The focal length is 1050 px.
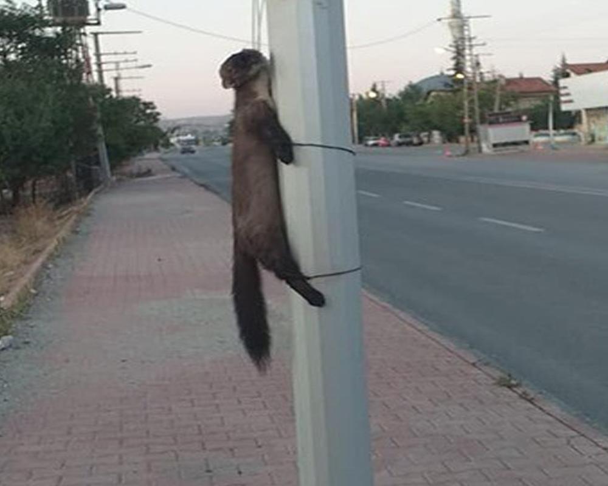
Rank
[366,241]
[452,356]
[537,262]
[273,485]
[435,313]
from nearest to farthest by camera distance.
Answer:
[273,485], [452,356], [435,313], [537,262], [366,241]

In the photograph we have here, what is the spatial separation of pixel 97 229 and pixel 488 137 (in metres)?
48.3

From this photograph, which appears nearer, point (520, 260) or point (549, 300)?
point (549, 300)

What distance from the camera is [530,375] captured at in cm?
748

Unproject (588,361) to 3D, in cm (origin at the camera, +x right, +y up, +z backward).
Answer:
(210, -87, -779)

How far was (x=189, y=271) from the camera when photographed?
45.2ft

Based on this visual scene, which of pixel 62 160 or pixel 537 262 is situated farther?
pixel 62 160

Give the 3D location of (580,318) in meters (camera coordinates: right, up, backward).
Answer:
(2.44, -0.67, -9.31)

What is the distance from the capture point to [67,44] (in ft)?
121

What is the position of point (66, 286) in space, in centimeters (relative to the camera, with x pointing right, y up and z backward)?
(-288, -53, -1277)

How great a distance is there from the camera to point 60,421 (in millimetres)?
6367

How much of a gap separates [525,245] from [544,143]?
61.3 metres

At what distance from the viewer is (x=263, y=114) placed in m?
2.72

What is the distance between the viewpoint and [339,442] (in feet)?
9.14

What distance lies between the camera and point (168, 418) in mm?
6281

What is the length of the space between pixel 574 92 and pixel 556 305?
6645 centimetres

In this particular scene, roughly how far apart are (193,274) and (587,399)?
24.4 ft

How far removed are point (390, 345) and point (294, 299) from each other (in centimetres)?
574

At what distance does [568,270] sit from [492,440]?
682cm

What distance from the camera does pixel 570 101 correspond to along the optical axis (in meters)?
74.0

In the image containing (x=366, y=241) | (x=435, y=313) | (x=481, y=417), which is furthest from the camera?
(x=366, y=241)

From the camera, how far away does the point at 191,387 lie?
717cm

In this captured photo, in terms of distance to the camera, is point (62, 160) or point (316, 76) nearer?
point (316, 76)
